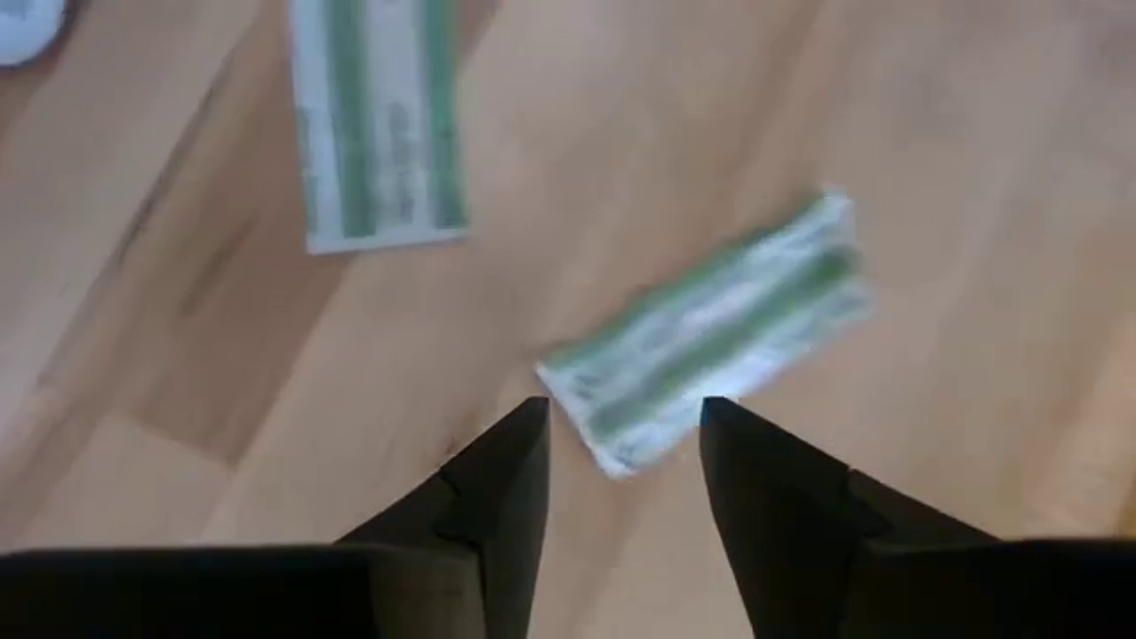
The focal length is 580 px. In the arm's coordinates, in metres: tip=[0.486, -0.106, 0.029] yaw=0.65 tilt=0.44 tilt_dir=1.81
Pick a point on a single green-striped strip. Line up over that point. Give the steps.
Single green-striped strip: at (705, 338)
Where the gripper would land: (593, 399)
Gap right in the image ~ 0.029 m
Gap up in the image ~ 0.015 m
Image right, in the arm's axes = (cos(yaw), sin(yaw)) = (cos(0.65), sin(0.65)) = (0.796, 0.605)
Image up, in the arm's axes = (-sin(yaw), cos(yaw)) = (-0.605, 0.796)
Move = gap right * image right + gap up * image up = 0.029 * (0.796, 0.605) + 0.015 * (-0.605, 0.796) = (0.014, 0.029) m
Goal = tip + move = (0.486, -0.106) + (0.014, 0.029) = (0.500, -0.077) m
Length of the move = sqrt(0.014**2 + 0.029**2) = 0.032 m
Lined up before moving (within 0.02 m)? 0.032 >= 0.02, so no
